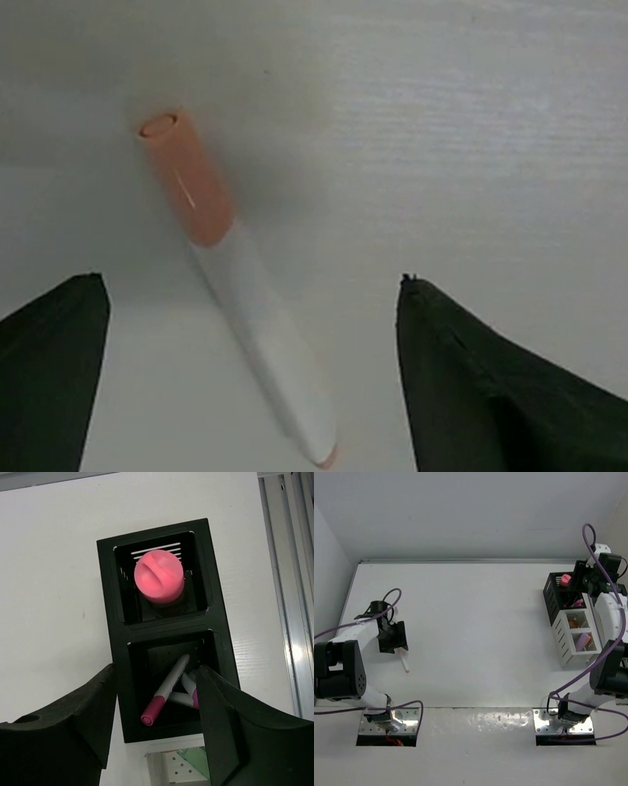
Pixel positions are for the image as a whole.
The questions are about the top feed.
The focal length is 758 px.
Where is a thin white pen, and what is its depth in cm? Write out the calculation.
Position in the image: (243, 290)
Edge pixels: (217, 303), (268, 277)
Size in pixels = √((268 - 217)² + (303 - 277)²) = 57 px
Physical size ≈ 1.5 cm
Distance from the camera = focal length × physical size / size in pixels = 758 × 1.5 / 57 = 19.9 cm
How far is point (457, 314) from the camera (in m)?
0.117
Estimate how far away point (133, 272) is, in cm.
18.6
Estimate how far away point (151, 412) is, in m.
0.214
